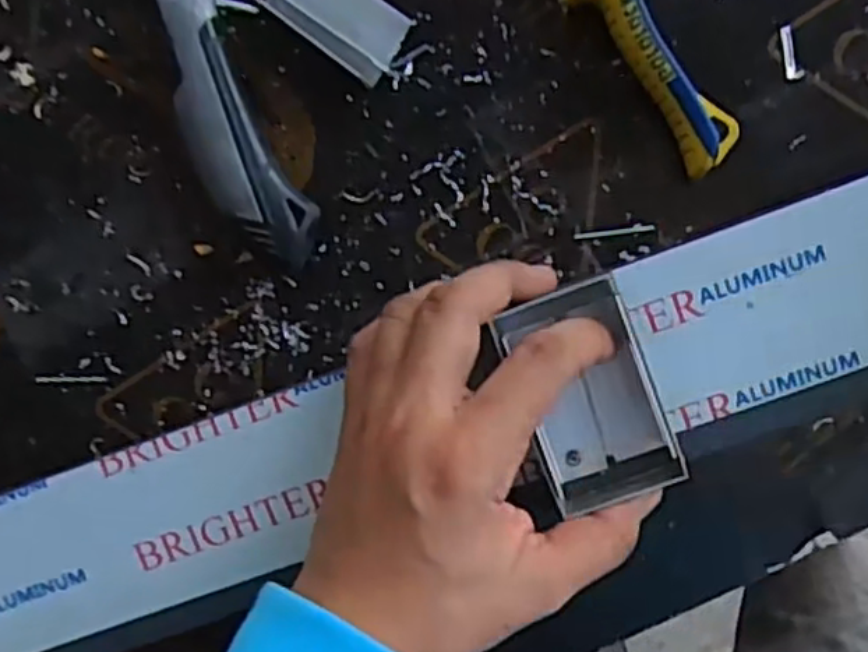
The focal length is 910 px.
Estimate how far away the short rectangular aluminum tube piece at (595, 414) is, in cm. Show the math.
Edge pixels: (549, 294), (629, 499)
Actual size ≈ 7.8 cm
Apparent size = √((629 − 549)² + (499 − 294)²) = 220 px
Distance from the camera = focal length × actual size ÷ apparent size = 910 × 7.8 ÷ 220 = 32.3 cm
